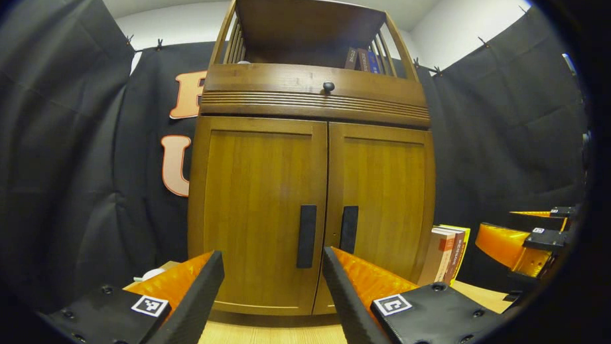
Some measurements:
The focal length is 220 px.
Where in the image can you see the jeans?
The camera can't see the jeans from here.
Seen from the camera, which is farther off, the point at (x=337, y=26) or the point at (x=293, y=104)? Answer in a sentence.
Of the point at (x=337, y=26) and the point at (x=293, y=104), the one sitting further away is the point at (x=337, y=26).
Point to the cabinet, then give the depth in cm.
(x=309, y=179), 41.4 centimeters
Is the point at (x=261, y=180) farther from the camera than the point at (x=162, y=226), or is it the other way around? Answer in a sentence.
Of the two, the point at (x=261, y=180) and the point at (x=162, y=226), the farther is the point at (x=162, y=226).
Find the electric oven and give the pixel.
I can't find the electric oven in this picture.
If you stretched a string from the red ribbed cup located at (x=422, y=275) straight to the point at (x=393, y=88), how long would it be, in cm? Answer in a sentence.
I can't answer that: there isn't a red ribbed cup in the photo.
